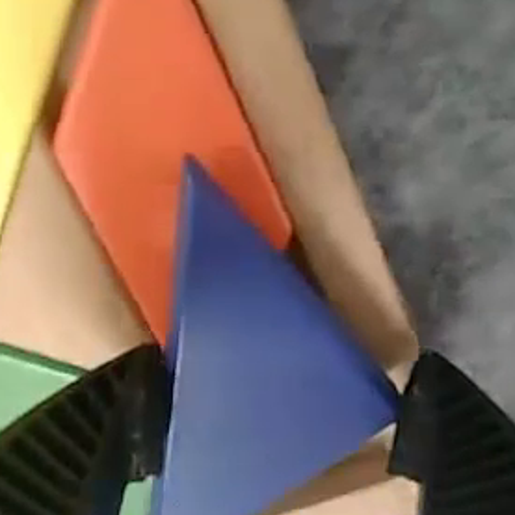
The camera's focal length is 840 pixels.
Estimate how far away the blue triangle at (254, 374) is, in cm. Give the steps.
Real size ≈ 3.3 cm
Opposite edges: (170, 367), (392, 388)
Apparent size = sqrt((392 - 170)^2 + (388 - 367)^2) = 223 px
Depth = focal length * real size / apparent size = 840 * 3.3 / 223 = 12.4 cm
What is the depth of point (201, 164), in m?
0.123
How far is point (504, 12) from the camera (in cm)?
11.5
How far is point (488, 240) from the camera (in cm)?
13.2
